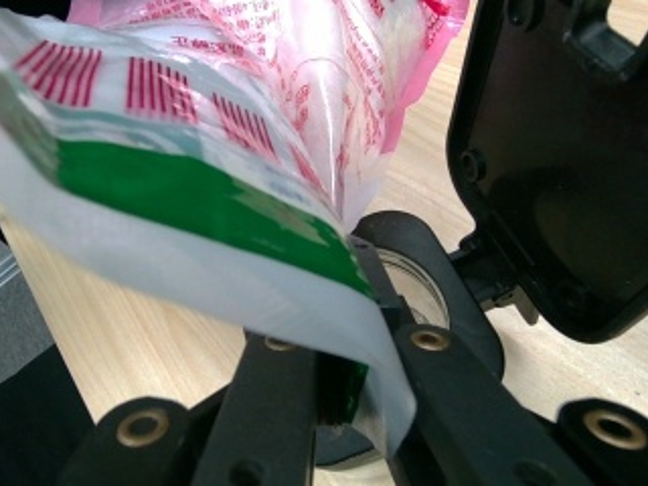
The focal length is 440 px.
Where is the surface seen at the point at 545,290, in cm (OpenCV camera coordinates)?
(5.9, 1.3, 12.2)

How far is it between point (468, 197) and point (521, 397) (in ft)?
0.344

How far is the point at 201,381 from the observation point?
0.233 meters

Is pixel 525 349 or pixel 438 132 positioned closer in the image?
pixel 525 349

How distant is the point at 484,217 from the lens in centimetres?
14.0

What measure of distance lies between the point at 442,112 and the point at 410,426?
26.0cm

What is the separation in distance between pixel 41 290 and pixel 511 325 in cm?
29.6

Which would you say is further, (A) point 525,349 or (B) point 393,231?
(A) point 525,349

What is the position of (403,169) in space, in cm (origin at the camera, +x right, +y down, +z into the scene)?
(4.8, -4.5, 27.4)

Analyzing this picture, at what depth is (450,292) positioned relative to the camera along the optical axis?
141 millimetres

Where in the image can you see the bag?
(197, 193)

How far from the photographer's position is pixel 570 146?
0.323 feet

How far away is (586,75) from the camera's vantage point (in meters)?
0.088

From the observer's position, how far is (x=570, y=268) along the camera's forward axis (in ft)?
0.364

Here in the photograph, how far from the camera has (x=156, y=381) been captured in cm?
23.9

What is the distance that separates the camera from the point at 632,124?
0.268 feet

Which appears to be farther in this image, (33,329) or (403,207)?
(33,329)

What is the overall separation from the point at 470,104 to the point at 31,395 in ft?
1.282
